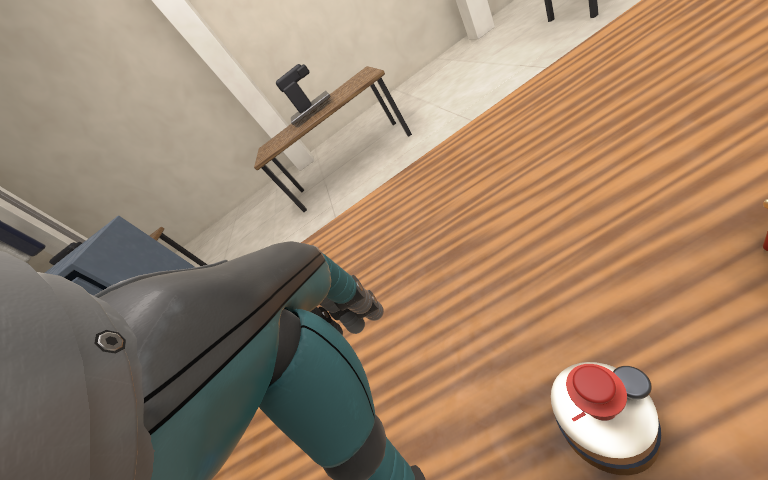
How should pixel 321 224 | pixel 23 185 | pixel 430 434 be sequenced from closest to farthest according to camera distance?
1. pixel 430 434
2. pixel 321 224
3. pixel 23 185

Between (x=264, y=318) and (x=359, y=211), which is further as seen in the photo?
(x=359, y=211)

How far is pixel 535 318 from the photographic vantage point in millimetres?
545

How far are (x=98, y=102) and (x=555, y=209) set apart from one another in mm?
5545

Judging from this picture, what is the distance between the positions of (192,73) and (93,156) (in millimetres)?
1858

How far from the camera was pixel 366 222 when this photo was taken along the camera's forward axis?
3.491 ft

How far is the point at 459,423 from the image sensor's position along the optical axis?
49.8 centimetres

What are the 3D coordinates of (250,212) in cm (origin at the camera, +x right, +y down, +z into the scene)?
(-201.1, -41.4, 454.3)

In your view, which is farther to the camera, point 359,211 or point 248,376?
point 359,211

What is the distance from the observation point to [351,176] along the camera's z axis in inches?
135.84

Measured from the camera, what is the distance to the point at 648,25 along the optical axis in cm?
95.6

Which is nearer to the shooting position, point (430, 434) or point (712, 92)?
point (430, 434)

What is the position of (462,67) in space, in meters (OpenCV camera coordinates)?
(1.012, -2.224, 3.888)

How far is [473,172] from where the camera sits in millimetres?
929

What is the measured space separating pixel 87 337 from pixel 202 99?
527.2 centimetres

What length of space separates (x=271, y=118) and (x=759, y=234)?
178.07 inches

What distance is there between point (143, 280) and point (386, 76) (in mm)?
5306

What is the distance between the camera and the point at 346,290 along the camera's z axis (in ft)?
0.534

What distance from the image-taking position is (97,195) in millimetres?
4506

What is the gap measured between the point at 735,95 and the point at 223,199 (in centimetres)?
557.9

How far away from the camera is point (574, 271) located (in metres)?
0.564

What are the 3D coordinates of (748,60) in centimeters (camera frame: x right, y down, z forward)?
(81.1, -39.9, 67.1)

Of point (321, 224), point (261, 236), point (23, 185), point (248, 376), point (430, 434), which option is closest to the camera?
point (248, 376)
